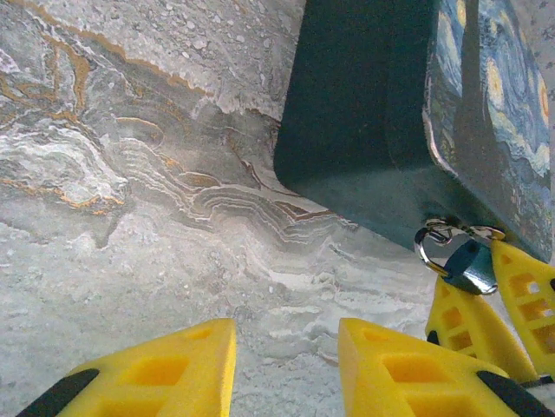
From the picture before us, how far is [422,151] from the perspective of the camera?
100 millimetres

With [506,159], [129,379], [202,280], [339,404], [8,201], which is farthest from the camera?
[339,404]

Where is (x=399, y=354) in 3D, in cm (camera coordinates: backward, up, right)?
(-7.0, -3.0, 2.4)

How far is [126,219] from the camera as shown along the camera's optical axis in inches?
4.43

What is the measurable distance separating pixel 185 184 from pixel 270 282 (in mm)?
58

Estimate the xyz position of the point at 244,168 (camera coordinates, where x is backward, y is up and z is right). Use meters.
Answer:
(-0.147, 0.018, -0.016)

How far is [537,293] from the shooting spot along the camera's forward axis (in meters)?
0.139

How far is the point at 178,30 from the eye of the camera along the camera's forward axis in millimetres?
131

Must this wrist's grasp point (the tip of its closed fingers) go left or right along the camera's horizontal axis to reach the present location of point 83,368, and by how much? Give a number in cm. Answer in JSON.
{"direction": "left", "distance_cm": 3.9}

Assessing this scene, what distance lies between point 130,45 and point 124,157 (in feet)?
0.131

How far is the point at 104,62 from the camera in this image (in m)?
0.112

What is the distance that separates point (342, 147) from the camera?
0.122m

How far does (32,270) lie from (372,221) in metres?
0.148

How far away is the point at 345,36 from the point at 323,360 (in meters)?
0.150

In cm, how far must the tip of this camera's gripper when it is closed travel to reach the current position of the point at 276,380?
7.0

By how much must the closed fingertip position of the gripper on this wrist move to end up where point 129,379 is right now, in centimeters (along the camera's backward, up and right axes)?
(3.0, 0.3, -3.0)

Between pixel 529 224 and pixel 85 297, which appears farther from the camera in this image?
pixel 529 224

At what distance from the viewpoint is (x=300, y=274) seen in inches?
6.49

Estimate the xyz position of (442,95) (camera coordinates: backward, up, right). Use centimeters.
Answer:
(-10.8, 3.6, 5.1)

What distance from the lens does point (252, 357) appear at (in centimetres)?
14.2

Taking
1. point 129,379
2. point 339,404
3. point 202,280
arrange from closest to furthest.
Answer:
point 129,379 < point 202,280 < point 339,404

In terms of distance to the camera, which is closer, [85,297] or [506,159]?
[85,297]

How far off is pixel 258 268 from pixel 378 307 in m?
0.097

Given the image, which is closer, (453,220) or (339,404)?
(453,220)

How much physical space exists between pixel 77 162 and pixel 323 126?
0.087 m

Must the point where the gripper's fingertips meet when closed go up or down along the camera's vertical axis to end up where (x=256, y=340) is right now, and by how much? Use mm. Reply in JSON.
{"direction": "down", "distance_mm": 20}

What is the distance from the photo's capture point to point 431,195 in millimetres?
125
